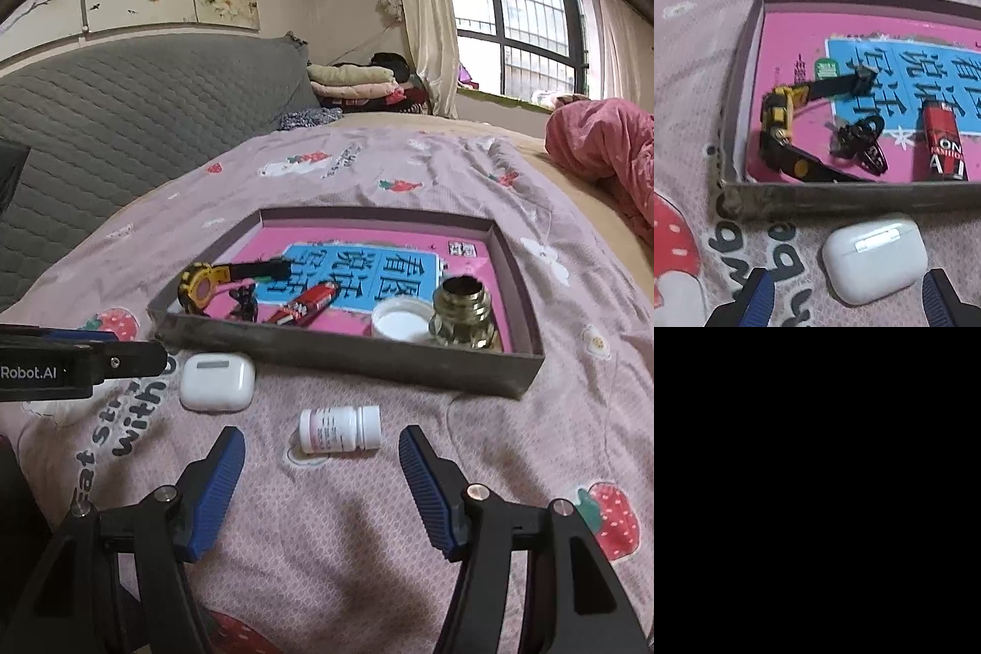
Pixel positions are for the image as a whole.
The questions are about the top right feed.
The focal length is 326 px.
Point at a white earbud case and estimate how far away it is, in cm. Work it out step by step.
Pixel: (875, 257)
Opposite edges: (825, 273), (925, 249)
Span in the image = √((925 − 825)² + (273 − 249)²) = 103 px
Real span ≈ 5.9 cm
Depth = focal length × real span ÷ span in the image = 326 × 5.9 ÷ 103 = 18.7 cm
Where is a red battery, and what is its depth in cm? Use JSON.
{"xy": [942, 142], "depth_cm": 19.7}
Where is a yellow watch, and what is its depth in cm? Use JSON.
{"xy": [783, 115], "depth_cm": 16.7}
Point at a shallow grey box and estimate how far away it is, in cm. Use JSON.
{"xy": [910, 195], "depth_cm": 17.6}
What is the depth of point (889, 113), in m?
0.231
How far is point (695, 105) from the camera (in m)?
0.216
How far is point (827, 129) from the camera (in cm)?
21.7
